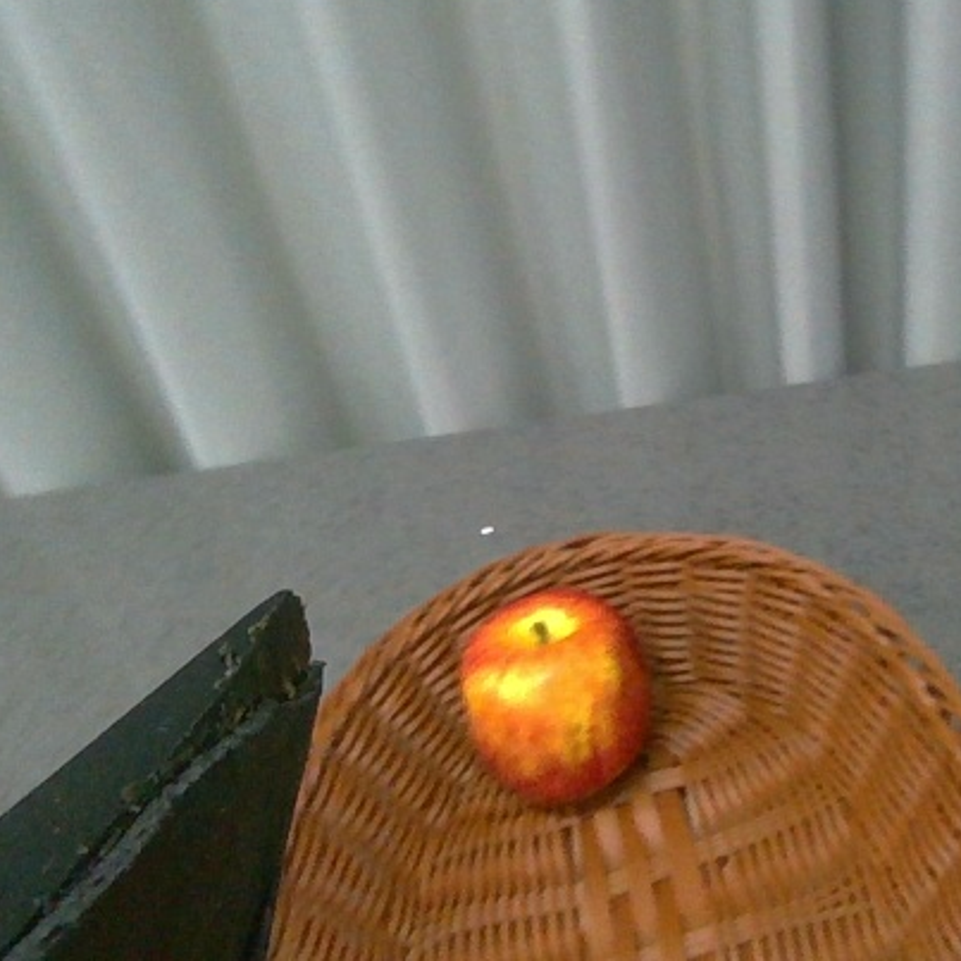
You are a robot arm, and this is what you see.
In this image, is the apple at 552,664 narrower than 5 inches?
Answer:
yes
